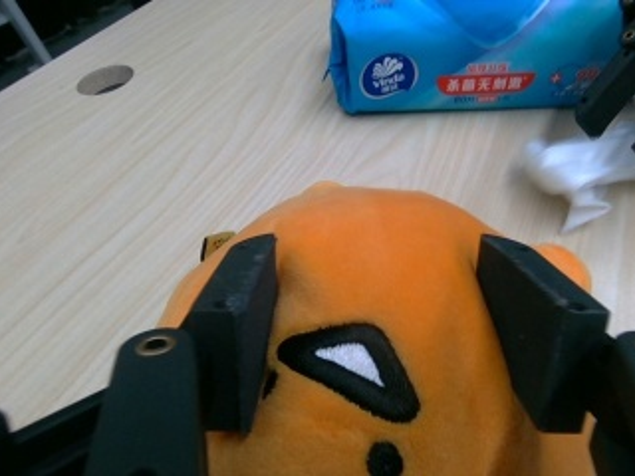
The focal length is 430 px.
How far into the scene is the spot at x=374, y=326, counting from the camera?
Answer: 8.7 cm, roughly.
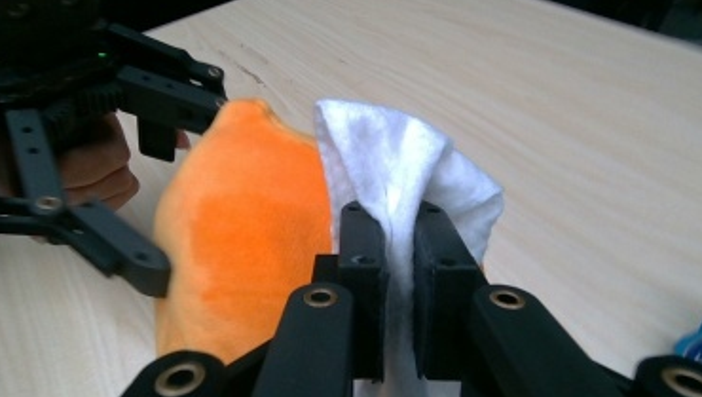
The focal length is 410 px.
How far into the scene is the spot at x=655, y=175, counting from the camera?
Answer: 28.7 cm, roughly.
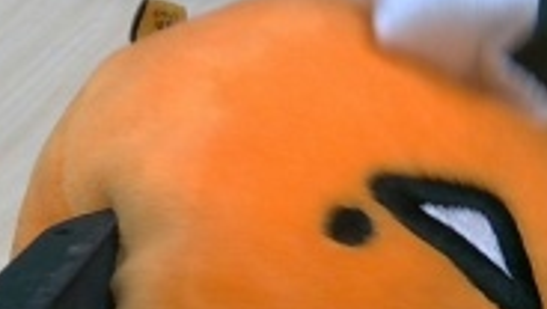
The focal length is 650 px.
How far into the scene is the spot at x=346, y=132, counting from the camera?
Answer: 8.9 cm, roughly.
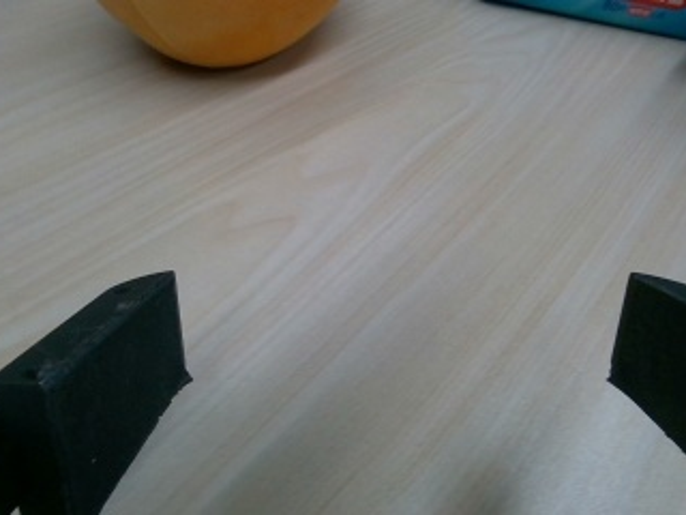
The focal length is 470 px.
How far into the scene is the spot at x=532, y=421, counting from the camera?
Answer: 12.7 cm, roughly.
